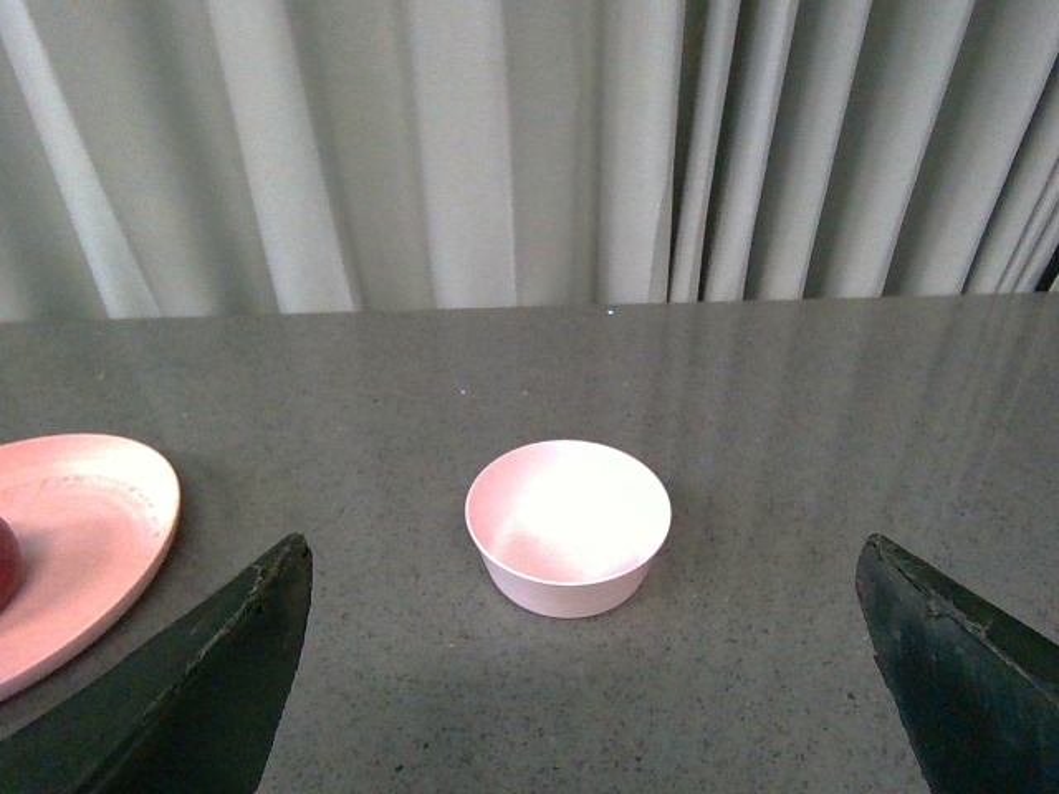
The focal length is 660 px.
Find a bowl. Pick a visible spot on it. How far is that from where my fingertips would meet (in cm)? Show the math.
Where the fingertips would meet: at (581, 553), depth ~ 10.0 cm
Bowl: at (566, 526), depth ~ 43.0 cm
Ahead = object depth - fingertip depth = 43.0 - 10.0 = 33.0 cm
Right of the fingertips ~ 1.6 cm
Down from the fingertips ~ 5.7 cm
Distance = sqrt(ahead**2 + right**2 + down**2) = sqrt(33.0**2 + 1.6**2 + 5.7**2) = 33.5 cm
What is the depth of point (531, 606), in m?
0.369
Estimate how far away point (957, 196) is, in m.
0.656
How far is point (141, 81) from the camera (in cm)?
59.3
